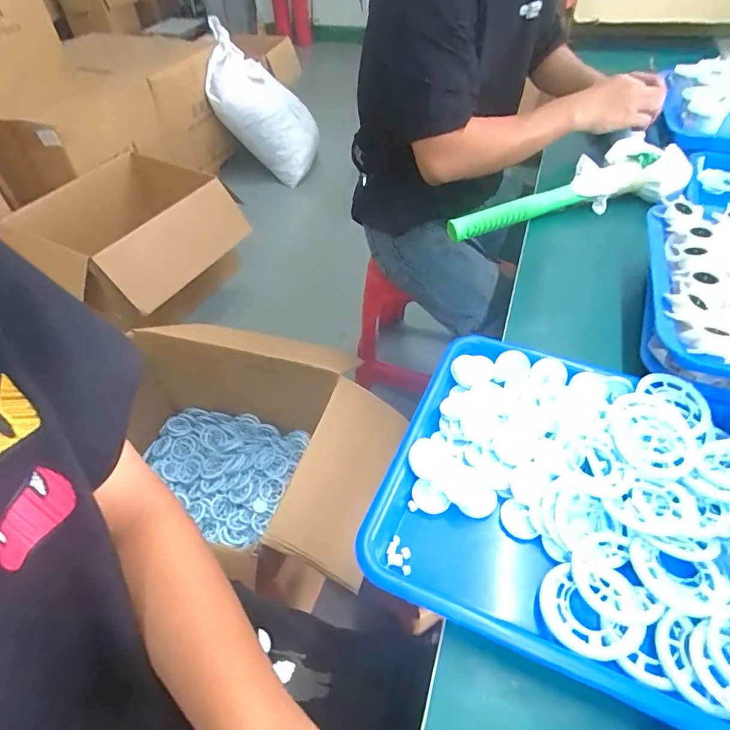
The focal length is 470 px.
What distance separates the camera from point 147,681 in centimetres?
32.1

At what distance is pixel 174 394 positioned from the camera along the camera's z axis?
1.185 m

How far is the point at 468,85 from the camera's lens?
703mm

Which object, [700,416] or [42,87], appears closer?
[700,416]

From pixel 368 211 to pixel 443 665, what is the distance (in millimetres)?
897

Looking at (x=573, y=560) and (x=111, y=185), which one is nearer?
(x=573, y=560)

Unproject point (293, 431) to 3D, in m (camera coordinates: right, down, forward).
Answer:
(-0.169, 0.156, 1.106)

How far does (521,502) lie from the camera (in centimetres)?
35.2

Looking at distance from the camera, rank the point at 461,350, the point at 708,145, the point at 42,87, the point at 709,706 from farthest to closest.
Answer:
1. the point at 42,87
2. the point at 708,145
3. the point at 461,350
4. the point at 709,706

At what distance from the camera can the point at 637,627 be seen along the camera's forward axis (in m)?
0.289

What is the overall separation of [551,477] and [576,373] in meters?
0.112

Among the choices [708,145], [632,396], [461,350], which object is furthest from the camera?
[708,145]

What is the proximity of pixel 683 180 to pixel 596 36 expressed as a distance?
2.822ft

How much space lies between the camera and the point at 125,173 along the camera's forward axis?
1.815 m

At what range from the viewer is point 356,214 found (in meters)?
1.054

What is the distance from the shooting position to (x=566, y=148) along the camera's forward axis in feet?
2.492

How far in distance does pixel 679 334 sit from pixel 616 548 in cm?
18.5

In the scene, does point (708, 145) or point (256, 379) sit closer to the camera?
point (708, 145)

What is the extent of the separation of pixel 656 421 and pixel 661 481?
49mm

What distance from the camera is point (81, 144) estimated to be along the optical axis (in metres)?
1.774

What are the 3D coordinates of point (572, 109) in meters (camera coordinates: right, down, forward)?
(0.335, -0.412, 0.756)

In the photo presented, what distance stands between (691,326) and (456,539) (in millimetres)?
255

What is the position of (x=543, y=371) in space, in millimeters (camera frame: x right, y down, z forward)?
(162, 6, 425)
